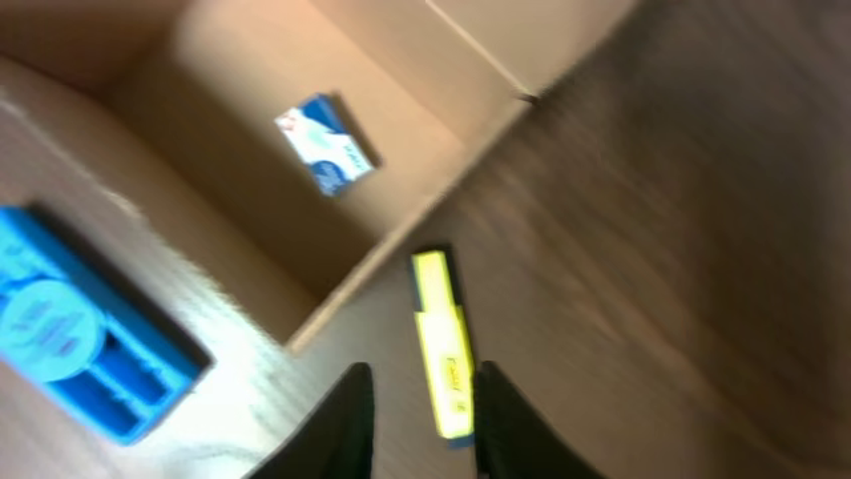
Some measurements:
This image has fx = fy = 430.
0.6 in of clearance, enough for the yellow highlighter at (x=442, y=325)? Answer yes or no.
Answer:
no
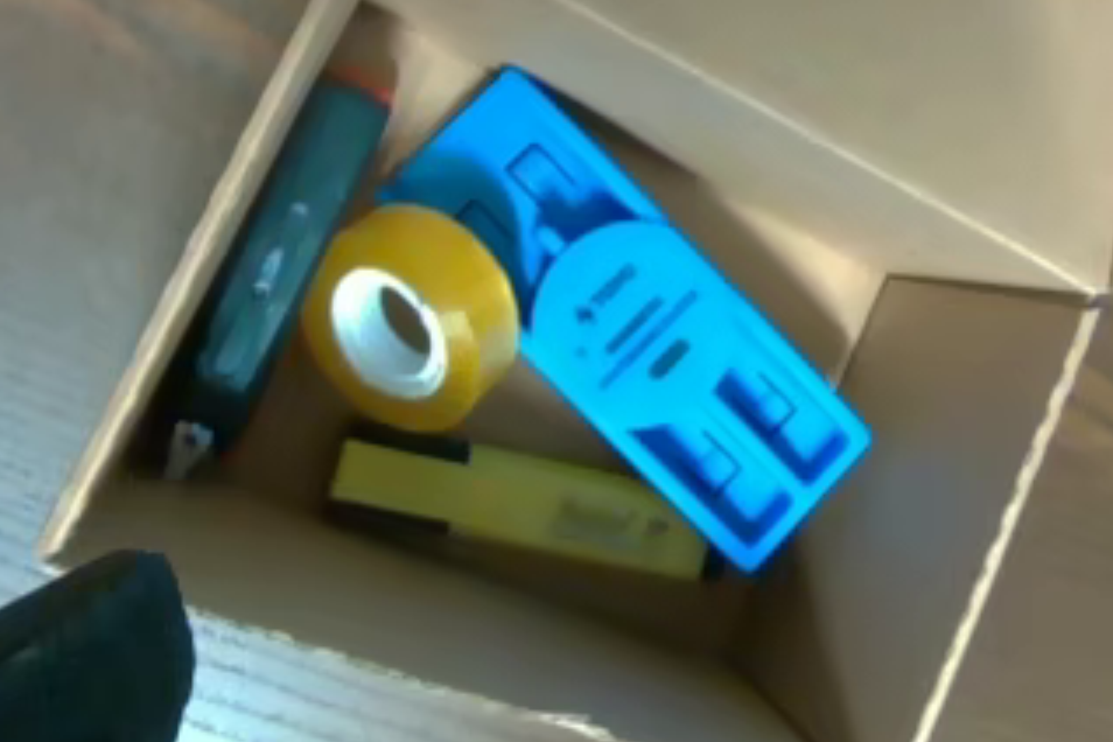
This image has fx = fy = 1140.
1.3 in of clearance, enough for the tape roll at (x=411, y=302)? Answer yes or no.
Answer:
no
